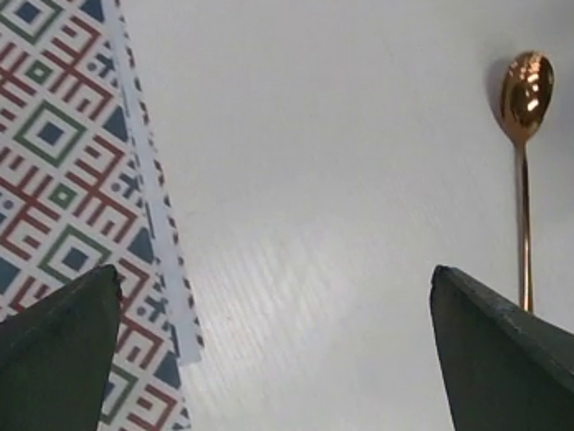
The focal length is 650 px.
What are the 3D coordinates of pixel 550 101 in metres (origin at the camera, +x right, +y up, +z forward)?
(0.166, 0.072, 0.407)

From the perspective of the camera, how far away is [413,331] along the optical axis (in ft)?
1.21

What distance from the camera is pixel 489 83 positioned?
41.1 cm

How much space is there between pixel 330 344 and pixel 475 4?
237 mm

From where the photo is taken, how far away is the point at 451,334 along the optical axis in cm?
13.7

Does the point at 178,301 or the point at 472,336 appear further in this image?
the point at 178,301

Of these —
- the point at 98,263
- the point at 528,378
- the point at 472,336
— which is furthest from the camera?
the point at 98,263

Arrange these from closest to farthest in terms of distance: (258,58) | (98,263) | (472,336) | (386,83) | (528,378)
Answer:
(528,378) → (472,336) → (98,263) → (258,58) → (386,83)

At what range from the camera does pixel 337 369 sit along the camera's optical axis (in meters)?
0.35

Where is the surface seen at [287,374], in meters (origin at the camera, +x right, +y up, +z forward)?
(0.000, -0.083, 0.339)

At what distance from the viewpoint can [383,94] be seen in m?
0.38

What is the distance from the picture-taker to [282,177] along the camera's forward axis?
1.158 ft

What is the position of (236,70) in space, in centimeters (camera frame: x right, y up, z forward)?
(-2.7, 7.9, 35.2)

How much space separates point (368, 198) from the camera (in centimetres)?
37.0

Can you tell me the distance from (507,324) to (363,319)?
0.842 feet

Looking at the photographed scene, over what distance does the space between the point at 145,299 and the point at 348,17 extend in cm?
20.1

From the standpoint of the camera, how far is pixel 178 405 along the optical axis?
31.5 cm

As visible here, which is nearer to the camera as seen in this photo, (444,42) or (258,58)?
(258,58)

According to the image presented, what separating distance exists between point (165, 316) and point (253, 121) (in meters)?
0.11

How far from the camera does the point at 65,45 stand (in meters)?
0.32

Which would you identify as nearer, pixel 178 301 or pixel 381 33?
pixel 178 301

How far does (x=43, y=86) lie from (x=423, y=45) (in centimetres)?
22.3
